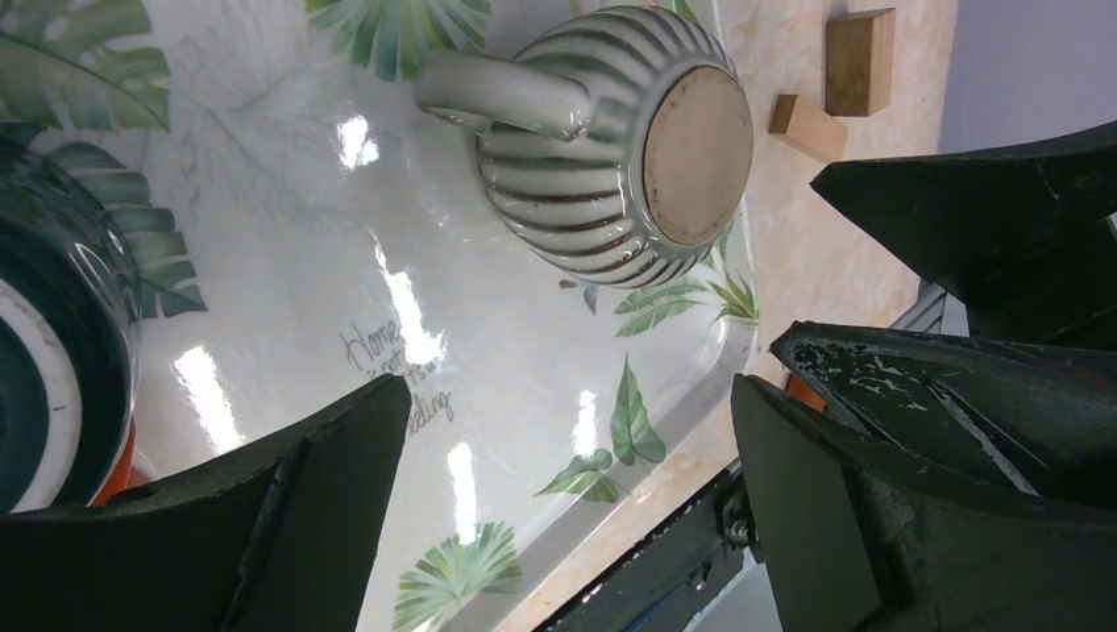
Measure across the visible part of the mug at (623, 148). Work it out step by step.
Real size ≈ 9.9 cm
Opposite edges: (484, 184), (749, 116)
Size in the image = √((749 − 484)² + (184 − 116)²) = 274 px
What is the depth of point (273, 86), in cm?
17.5
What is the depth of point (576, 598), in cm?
36.3
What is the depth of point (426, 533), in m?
0.261
